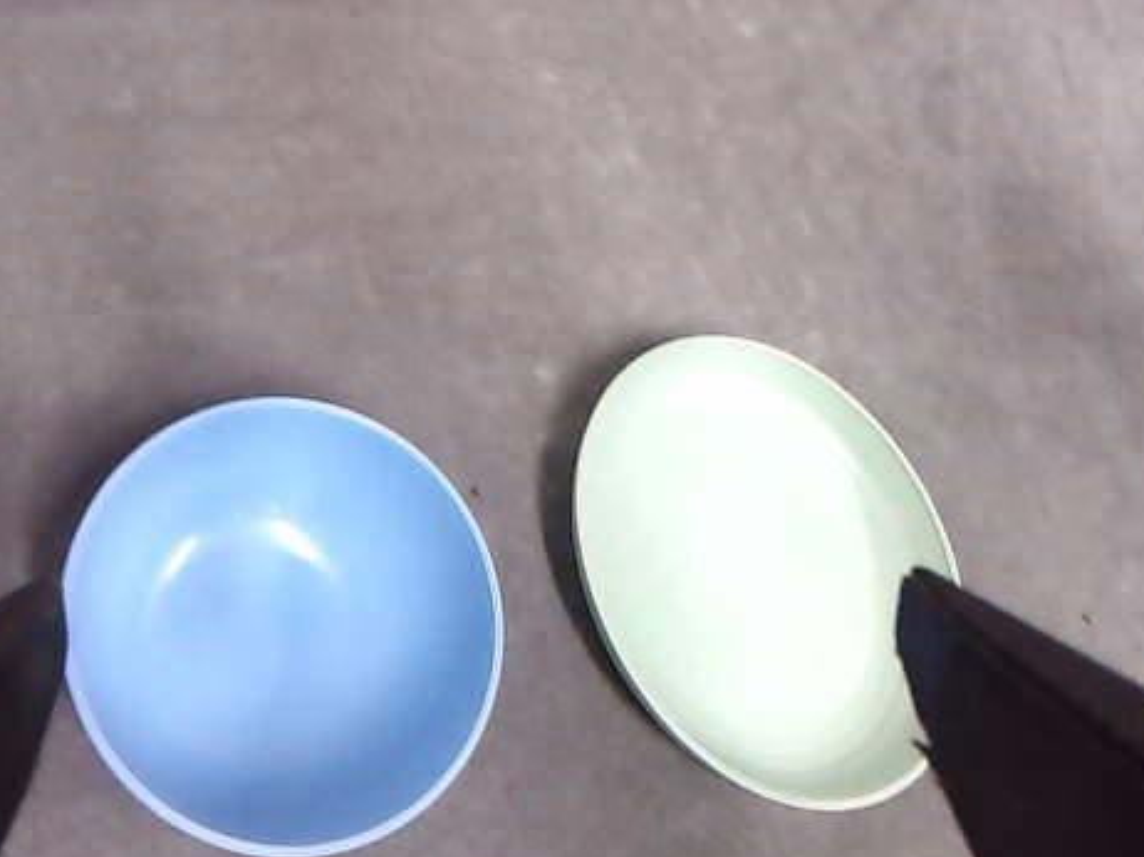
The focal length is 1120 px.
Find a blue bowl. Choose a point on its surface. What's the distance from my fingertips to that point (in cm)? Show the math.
Where the fingertips would meet: pixel (495, 605), depth: about 12.3 cm
Blue bowl: pixel (283, 600), depth: about 38.8 cm
Ahead = object depth - fingertip depth = 38.8 - 12.3 = 26.5 cm
Right of the fingertips: about -7.1 cm
Down from the fingertips: about 6.2 cm
Total distance = sqrt(ahead^2 + right^2 + down^2) = sqrt(26.5^2 + (-7.1)^2 + 6.2^2) = 28.1 cm
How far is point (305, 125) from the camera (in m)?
0.494
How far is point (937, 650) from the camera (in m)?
0.111
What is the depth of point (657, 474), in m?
0.482
